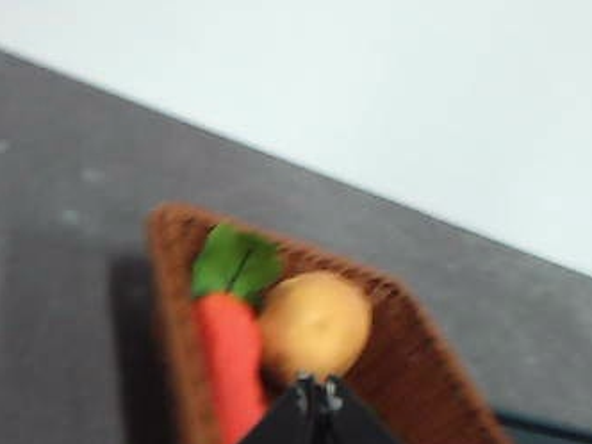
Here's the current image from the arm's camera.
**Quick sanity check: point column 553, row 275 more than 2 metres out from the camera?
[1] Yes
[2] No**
2

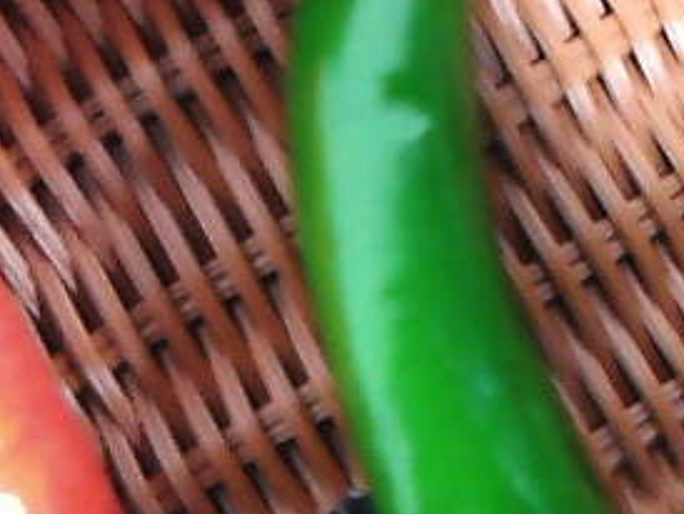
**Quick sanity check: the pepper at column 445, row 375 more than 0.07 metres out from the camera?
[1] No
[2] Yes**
2

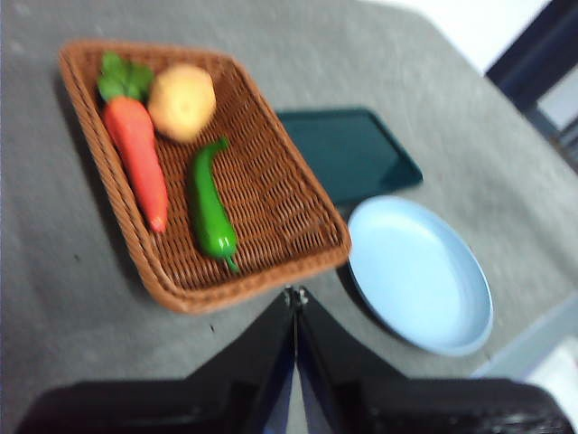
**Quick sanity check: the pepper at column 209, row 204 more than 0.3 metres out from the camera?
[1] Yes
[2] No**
1

